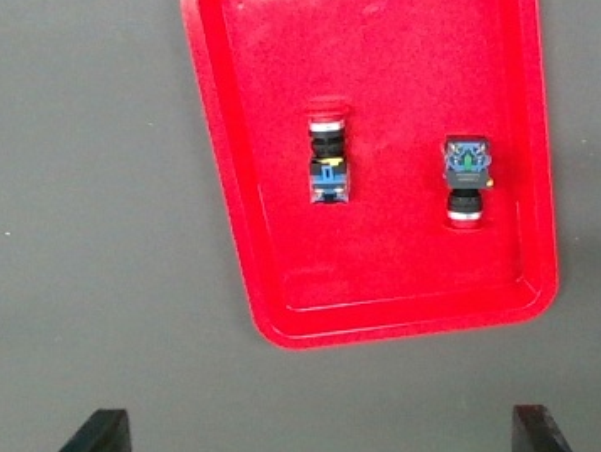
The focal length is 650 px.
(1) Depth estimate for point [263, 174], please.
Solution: It's roughly 56.4 centimetres from the lens.
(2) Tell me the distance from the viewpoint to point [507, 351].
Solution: Somewhere near 59.4 centimetres.
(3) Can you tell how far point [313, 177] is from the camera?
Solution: Maybe 52.2 centimetres.
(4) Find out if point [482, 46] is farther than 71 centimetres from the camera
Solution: No.
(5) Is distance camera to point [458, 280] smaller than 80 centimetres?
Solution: Yes.
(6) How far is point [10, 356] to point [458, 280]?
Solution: It comes to 43.2 centimetres.
